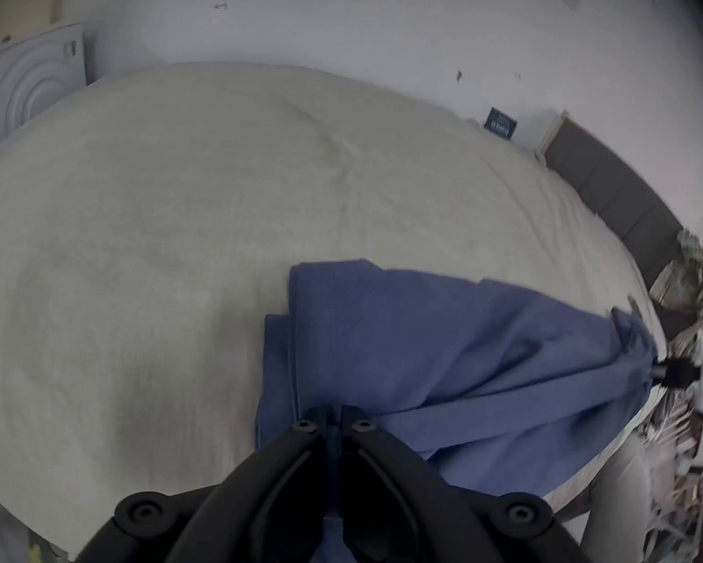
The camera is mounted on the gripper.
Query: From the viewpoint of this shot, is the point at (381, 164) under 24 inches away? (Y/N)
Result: Y
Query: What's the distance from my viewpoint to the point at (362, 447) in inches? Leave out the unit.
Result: 2.9
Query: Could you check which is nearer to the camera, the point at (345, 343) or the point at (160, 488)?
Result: point at (160, 488)
